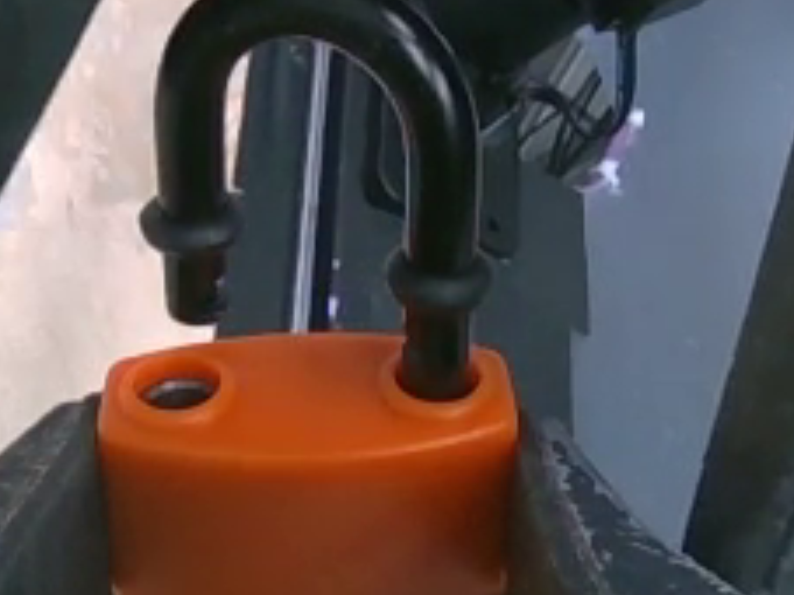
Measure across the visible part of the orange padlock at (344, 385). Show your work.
Physical size ≈ 4.1 cm
Edges: (106, 385), (512, 385)
Size in pixels = 512 − 106 = 406 px
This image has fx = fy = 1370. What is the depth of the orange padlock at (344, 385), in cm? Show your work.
Depth = focal length × physical size ÷ size in pixels = 1370 × 4.1 ÷ 406 = 13.8 cm
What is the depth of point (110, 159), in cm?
41.7
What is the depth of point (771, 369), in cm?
11.4
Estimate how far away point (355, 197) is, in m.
0.478
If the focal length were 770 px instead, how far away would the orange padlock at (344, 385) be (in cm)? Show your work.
Depth = focal length × physical size ÷ size in pixels = 770 × 4.1 ÷ 406 = 7.8 cm
